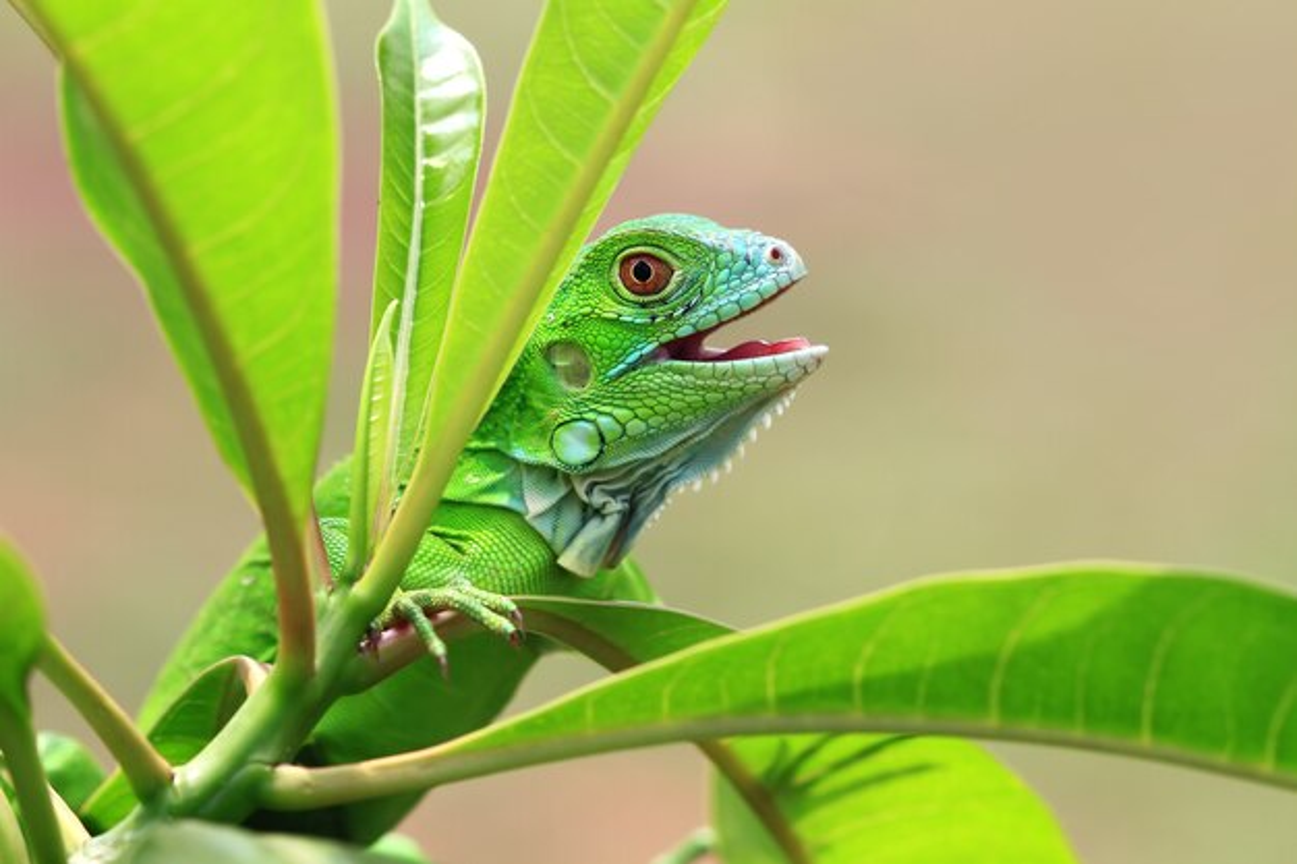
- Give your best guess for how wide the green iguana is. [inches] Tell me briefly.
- I'd put it at 1.6 inches.
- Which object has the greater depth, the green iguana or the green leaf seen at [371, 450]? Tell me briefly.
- The green iguana, by depth.
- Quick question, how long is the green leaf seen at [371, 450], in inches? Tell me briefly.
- It's 1.4 inches long.
